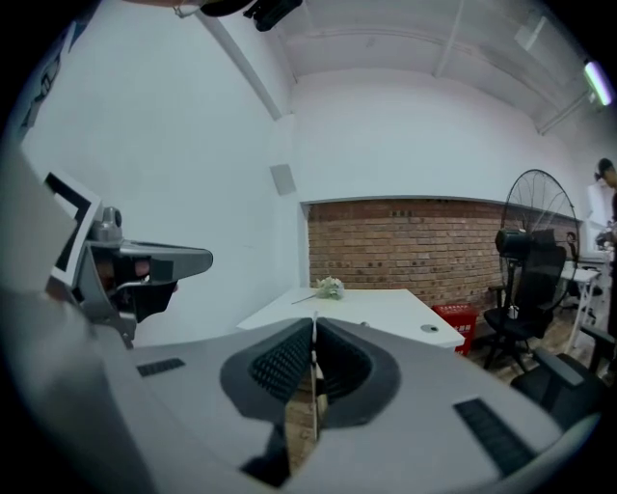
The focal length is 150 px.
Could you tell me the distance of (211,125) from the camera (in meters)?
0.48

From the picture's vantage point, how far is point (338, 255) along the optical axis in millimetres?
1199

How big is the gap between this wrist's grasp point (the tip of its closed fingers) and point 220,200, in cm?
67.1

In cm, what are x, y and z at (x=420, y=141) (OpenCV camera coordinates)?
(93.6, -88.7, 90.5)

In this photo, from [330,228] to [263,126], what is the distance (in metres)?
0.97

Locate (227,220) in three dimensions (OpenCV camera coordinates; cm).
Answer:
(-39.3, -11.5, 61.9)

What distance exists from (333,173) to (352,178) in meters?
0.16

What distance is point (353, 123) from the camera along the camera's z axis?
1.04 meters

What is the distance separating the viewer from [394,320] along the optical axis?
0.50 meters

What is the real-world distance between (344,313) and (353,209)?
0.86 m

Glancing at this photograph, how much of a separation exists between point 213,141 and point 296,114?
3.702 ft

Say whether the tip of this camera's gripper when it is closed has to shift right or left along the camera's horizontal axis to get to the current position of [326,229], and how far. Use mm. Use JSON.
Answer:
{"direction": "right", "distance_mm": 138}

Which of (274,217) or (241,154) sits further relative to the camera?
(274,217)

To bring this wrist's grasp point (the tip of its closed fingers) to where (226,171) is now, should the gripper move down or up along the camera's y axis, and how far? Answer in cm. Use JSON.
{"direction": "up", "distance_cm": 41.1}

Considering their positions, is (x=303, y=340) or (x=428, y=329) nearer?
(x=303, y=340)

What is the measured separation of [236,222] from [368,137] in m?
1.22

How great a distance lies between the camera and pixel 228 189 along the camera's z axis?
62.2 centimetres

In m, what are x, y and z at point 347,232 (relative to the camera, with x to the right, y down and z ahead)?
(0.304, -0.110, 1.190)

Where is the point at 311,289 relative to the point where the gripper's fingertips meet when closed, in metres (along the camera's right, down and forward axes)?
(0.012, 0.258, 0.875)

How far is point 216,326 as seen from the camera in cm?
50.4

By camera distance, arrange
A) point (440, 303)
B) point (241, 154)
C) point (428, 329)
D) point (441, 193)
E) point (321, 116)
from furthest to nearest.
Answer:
point (321, 116) → point (440, 303) → point (441, 193) → point (241, 154) → point (428, 329)

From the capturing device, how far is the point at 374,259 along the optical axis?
112.5 centimetres

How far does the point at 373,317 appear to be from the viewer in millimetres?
550

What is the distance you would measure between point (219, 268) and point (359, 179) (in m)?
1.08

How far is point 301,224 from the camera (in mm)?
1156

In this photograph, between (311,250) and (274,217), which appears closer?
(274,217)

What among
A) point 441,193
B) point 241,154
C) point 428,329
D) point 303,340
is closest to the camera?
point 303,340
